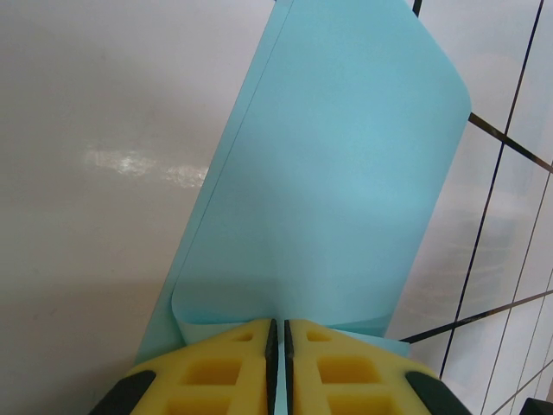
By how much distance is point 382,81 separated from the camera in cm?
10.2

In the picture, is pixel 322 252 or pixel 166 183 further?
pixel 322 252

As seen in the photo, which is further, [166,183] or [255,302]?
[255,302]

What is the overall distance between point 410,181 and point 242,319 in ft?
0.256

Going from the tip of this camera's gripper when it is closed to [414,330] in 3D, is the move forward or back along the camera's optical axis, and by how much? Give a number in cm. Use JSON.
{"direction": "forward", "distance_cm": 5.9}

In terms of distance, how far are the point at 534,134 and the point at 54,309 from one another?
0.243 m

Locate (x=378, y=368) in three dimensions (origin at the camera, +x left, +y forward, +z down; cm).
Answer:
(-2.0, 6.5, 3.1)

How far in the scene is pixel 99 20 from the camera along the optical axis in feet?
0.179

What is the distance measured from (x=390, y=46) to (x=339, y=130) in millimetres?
32

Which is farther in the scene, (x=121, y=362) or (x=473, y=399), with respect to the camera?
(x=473, y=399)

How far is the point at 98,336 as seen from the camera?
2.57 inches

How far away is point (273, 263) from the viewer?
0.089m

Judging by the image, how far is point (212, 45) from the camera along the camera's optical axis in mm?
67

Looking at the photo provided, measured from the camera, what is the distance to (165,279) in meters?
0.072

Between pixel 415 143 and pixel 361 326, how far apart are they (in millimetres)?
68

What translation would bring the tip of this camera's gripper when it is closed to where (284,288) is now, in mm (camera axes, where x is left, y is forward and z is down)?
(-1, 0, -13)

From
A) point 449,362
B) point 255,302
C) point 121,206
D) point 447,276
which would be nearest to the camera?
point 121,206

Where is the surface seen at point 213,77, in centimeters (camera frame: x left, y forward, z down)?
(1.2, 6.9, -2.7)

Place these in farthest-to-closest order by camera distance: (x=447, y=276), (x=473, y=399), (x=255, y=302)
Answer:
(x=473, y=399) > (x=447, y=276) > (x=255, y=302)

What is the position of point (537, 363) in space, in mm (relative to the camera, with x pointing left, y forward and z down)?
(-279, 359, 163)

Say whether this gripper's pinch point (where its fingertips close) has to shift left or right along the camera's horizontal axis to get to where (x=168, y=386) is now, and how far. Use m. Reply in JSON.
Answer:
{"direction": "left", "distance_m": 0.020}

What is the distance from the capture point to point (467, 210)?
0.527ft

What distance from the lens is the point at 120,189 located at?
6.2cm

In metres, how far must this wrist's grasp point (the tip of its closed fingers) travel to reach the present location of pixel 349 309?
0.033

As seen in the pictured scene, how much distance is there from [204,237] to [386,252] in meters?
0.074

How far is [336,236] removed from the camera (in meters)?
0.103

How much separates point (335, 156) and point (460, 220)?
9.6 centimetres
